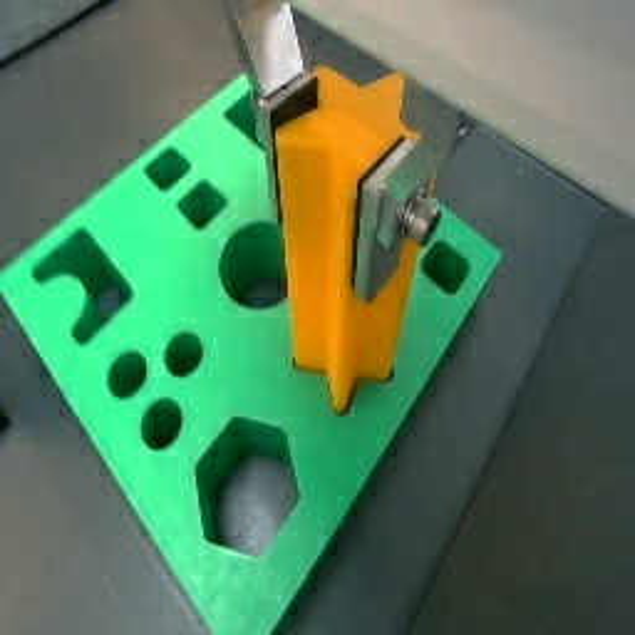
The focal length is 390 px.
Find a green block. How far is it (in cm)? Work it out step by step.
Pixel: (130, 303)
Endpoints: (46, 238), (380, 452)
Span in pixels = √((380 − 46)² + (452 − 238)²) = 397 px
True span ≈ 23.7 cm
Distance from the camera = focal length × true span / span in pixels = 390 × 23.7 / 397 = 23.3 cm
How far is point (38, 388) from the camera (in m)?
0.266
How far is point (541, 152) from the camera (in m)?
0.072
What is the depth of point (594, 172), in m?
0.067
